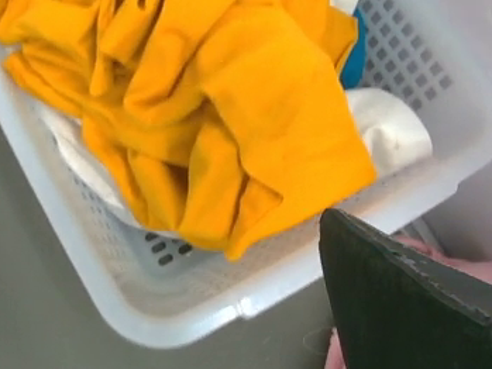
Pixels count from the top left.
As pictured, are the gripper fingers to the right or the left of the cloth at x=193, y=55?
left
Would the basket at x=439, y=78 have to move left to line up with the gripper? Reply YES or NO.
YES
